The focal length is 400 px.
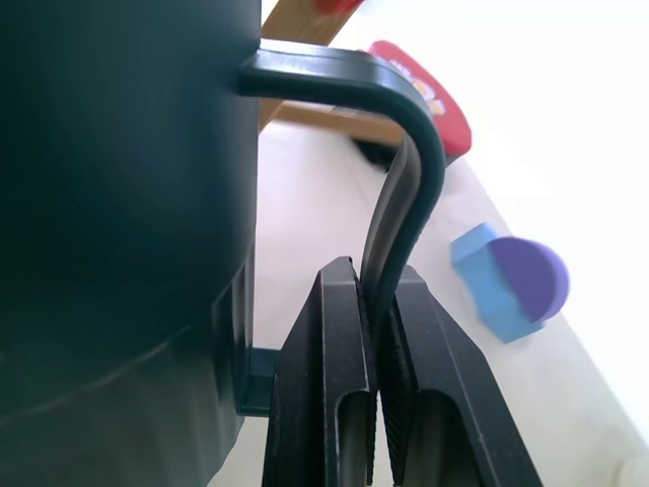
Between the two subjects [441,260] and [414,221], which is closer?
[414,221]

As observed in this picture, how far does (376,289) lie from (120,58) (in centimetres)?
5.2

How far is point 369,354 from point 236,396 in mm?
43

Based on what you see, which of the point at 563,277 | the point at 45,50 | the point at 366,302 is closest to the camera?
the point at 45,50

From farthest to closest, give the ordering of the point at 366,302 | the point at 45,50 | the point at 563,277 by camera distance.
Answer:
the point at 563,277 → the point at 366,302 → the point at 45,50

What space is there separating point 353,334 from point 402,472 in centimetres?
2.4

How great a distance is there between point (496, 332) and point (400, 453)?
16.91 inches

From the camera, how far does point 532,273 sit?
411mm

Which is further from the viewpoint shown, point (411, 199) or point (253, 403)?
point (253, 403)

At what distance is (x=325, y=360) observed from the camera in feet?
0.20

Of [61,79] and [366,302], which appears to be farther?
[366,302]

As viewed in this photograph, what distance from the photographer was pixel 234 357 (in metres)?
0.08

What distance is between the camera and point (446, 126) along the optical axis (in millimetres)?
496

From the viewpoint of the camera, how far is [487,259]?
443 millimetres

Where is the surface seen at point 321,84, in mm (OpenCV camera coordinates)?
(0, -23, 57)

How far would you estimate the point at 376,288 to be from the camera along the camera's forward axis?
70 mm

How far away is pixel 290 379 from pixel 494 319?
43.2cm

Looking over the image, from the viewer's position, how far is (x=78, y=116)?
0.05m

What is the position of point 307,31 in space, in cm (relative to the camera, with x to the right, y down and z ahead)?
(-0.4, -7.6, 14.2)

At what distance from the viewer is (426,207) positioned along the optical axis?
61mm

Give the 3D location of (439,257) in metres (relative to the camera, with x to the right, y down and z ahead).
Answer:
(0.141, 0.017, 0.468)

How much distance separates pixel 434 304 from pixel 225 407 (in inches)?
2.03

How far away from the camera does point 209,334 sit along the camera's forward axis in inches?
2.88
